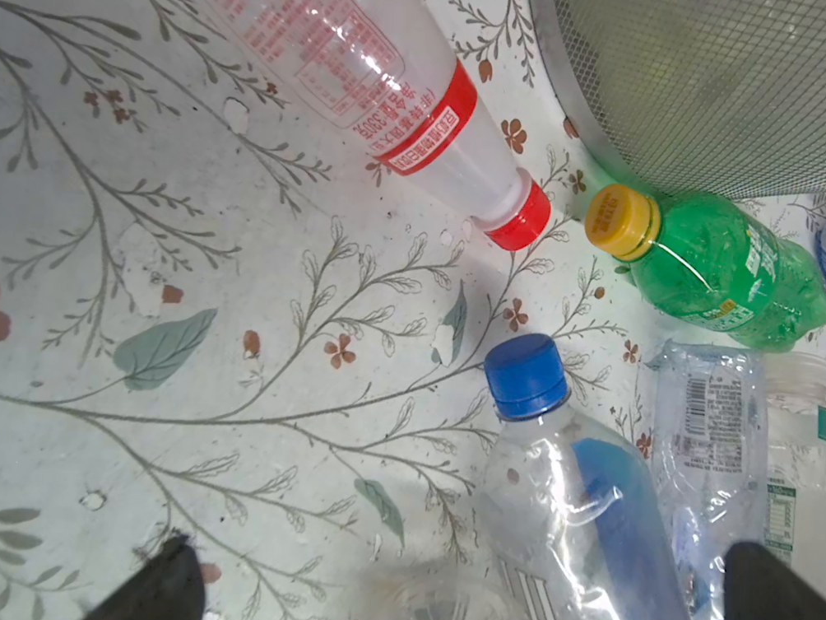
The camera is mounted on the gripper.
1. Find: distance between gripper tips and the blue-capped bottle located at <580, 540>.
I'd put it at 12.0 centimetres.
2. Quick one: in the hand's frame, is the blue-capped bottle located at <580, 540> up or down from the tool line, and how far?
Go 8.7 centimetres down.
